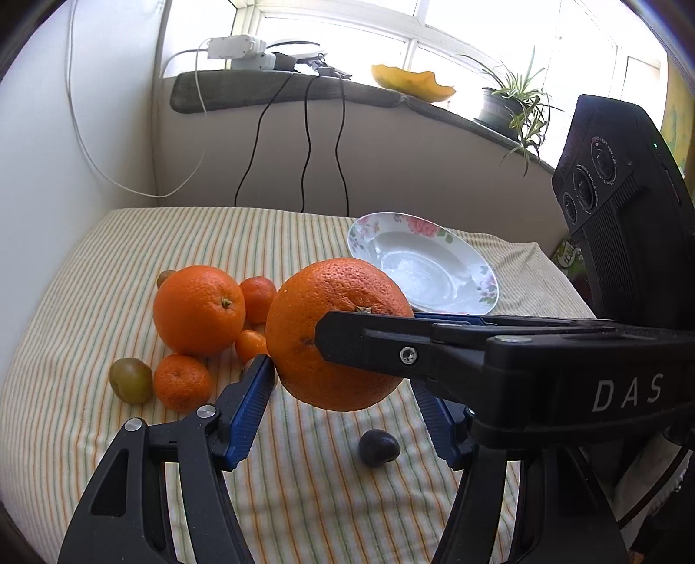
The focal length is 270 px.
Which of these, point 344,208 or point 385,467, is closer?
point 385,467

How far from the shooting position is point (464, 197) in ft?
1.791

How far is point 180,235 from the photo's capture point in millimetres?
262

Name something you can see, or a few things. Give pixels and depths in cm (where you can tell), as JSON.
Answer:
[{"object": "striped cloth", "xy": [108, 269]}, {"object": "flowered white plate", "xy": [482, 278], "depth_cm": 27.9}, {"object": "large orange", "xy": [308, 303], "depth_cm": 10.3}, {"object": "green fruit", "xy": [130, 380], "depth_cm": 12.0}]

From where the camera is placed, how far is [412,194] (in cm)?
53.1

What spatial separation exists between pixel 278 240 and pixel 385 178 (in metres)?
0.311

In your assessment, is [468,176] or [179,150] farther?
[468,176]

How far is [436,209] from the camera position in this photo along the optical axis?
0.563 m

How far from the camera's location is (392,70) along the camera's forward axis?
0.367 metres

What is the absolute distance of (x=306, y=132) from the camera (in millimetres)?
397

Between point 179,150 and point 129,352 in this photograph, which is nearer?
point 129,352

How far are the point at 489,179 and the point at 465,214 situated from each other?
0.361 feet

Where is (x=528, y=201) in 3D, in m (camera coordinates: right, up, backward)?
(0.508, 0.238, -0.567)

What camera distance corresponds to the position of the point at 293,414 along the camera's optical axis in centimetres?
15.6

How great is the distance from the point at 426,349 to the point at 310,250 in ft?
0.781

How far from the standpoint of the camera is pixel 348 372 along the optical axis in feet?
0.323

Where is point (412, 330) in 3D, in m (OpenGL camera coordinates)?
(0.020, -0.012, -0.075)

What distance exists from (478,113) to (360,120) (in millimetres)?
367
